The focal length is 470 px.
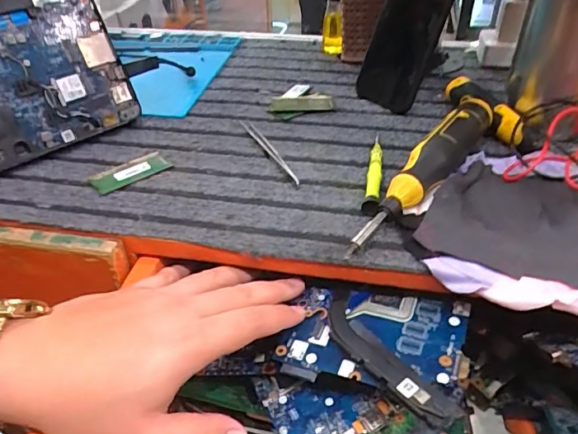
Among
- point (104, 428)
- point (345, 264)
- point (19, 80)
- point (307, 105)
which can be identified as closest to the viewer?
point (104, 428)

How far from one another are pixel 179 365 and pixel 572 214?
0.300m

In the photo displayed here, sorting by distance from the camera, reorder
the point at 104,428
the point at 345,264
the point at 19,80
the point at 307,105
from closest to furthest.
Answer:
the point at 104,428 → the point at 345,264 → the point at 19,80 → the point at 307,105

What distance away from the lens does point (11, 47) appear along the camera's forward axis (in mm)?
452

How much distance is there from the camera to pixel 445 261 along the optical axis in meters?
0.323

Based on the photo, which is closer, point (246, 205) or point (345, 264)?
point (345, 264)

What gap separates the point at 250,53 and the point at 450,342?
1.703 feet

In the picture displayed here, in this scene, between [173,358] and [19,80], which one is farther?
[19,80]

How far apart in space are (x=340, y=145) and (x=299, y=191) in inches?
3.47

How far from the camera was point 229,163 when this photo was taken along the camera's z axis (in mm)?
440

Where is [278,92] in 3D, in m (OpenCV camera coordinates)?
(-0.013, -0.149, 0.568)

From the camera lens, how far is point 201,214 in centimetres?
38.3

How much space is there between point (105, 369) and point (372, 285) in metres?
0.189

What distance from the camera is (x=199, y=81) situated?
1.945 feet

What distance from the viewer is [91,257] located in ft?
1.180

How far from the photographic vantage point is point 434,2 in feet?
1.503

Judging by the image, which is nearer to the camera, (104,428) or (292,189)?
(104,428)

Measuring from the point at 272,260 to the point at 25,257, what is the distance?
199 mm

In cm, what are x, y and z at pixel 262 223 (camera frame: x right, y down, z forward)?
(-2.1, 0.5, 36.9)

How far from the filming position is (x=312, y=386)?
1.136 feet

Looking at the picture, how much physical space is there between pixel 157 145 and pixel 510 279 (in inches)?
13.46

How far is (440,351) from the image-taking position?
0.314m

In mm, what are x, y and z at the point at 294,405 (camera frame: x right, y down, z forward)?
(4, 136, 341)
